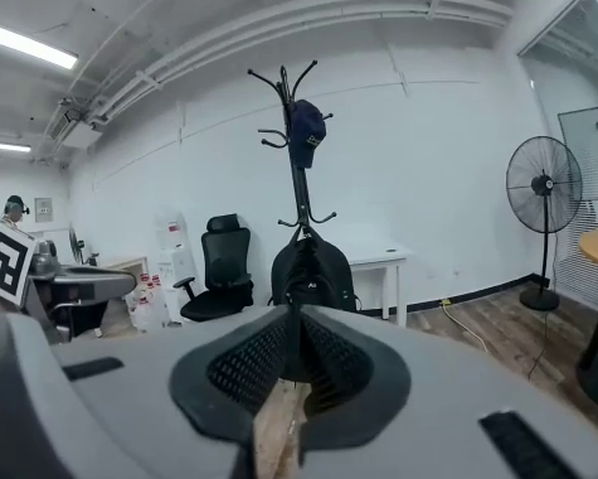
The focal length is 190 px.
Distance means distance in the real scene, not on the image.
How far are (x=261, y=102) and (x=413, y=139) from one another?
4.853 feet

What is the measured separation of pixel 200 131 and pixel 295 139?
174.9cm

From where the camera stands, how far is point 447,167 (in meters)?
1.317

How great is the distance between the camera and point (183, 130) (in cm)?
181.0

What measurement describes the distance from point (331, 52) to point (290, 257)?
6.706ft

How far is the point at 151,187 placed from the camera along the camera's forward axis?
2026 millimetres

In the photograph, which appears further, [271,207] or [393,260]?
[271,207]

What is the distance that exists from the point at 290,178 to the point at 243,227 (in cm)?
65.6

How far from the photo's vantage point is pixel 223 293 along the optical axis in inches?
64.62

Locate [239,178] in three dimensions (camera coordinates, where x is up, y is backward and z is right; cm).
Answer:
(58.9, -174.1, -58.1)

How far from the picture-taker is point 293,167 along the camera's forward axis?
0.708 meters

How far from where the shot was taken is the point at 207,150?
1773 mm

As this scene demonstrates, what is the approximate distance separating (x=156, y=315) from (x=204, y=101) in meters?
2.305

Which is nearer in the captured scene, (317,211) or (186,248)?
(317,211)

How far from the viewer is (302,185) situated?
0.725 meters

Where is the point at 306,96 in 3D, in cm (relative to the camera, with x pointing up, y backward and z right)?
(132.8, -148.1, 7.2)

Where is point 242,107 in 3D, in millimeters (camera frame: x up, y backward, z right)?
(1334, -1624, -587)

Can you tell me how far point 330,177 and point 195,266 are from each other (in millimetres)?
1743

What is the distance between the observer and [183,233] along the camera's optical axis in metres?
1.954

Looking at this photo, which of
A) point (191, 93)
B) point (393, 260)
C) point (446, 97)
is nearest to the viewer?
point (393, 260)

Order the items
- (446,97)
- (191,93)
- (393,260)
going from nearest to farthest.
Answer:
1. (393,260)
2. (446,97)
3. (191,93)

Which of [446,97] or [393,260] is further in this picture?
[446,97]

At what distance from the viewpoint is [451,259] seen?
1.450m
